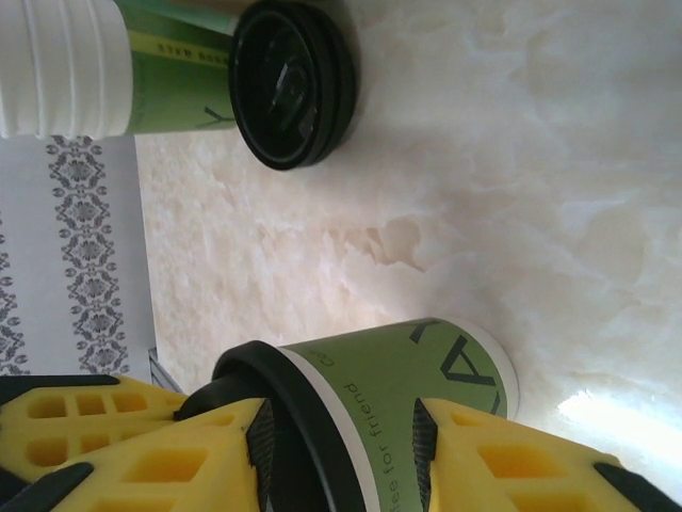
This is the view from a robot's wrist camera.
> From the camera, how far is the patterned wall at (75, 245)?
~0.622m
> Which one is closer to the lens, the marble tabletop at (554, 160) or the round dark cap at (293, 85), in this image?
The marble tabletop
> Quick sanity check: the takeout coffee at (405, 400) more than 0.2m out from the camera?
No
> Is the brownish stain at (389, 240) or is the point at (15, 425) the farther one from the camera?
The brownish stain at (389, 240)
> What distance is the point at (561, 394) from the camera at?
~0.168m
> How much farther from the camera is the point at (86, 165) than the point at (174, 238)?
~0.091m
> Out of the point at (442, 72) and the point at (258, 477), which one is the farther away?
The point at (442, 72)
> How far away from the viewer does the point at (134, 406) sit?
~0.144m
